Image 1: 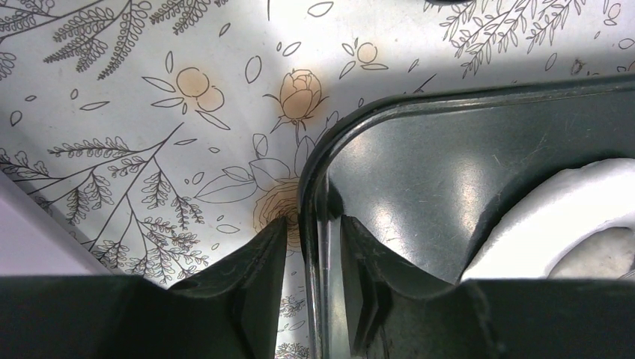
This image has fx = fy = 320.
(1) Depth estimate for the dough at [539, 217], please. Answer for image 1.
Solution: Looks like 6.7 in.
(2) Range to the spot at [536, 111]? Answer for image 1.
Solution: 5.9 in or so.
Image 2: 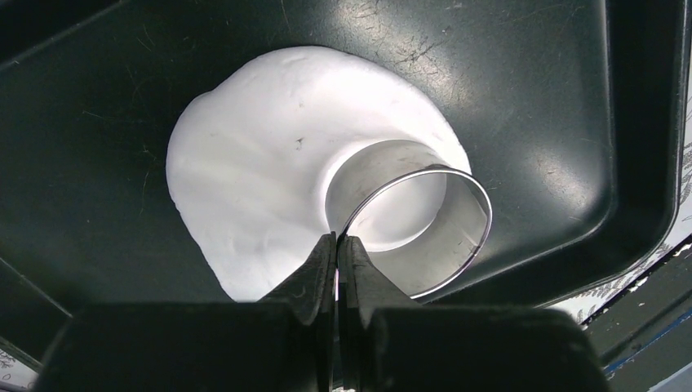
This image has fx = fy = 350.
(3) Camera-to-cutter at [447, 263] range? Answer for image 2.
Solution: It's about 7.0 in away.
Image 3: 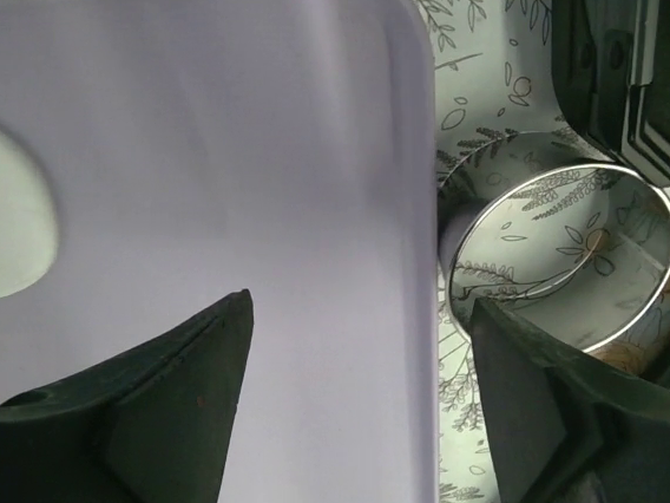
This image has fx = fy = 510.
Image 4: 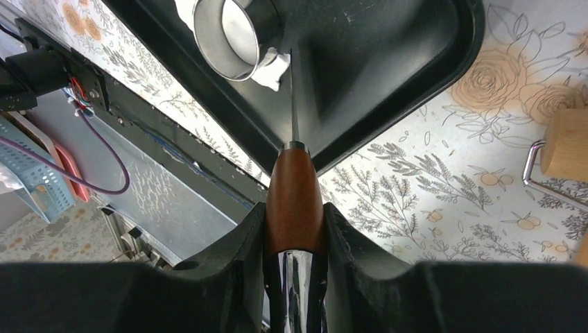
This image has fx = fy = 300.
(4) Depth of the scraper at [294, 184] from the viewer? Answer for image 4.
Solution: 5.4 in or so.
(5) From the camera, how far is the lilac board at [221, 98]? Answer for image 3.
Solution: Depth: 6.0 in.
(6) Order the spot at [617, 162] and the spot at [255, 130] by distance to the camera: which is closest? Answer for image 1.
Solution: Looks like the spot at [255, 130].
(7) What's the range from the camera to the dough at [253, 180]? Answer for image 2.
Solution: I'd say 6.4 in.
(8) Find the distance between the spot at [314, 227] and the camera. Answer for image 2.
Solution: Looks like 7.3 in.
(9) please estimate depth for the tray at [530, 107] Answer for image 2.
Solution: Approximately 6.8 in.
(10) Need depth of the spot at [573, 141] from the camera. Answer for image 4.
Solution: The spot at [573, 141] sits about 6.1 in away.
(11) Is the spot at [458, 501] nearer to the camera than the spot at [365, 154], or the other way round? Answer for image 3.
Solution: the spot at [365, 154]
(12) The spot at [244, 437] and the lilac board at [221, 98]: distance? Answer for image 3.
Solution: That's roughly 5.6 in.
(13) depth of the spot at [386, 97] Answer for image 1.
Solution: The camera is 5.1 in from the spot at [386, 97].
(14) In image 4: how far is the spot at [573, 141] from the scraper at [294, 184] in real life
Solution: That's roughly 5.9 in.
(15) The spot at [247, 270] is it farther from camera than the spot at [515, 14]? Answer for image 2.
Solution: yes
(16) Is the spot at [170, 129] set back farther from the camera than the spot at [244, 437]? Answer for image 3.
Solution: no
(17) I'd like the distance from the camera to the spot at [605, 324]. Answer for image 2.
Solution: About 10.2 in.
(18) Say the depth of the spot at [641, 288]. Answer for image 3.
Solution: 6.4 in, roughly.
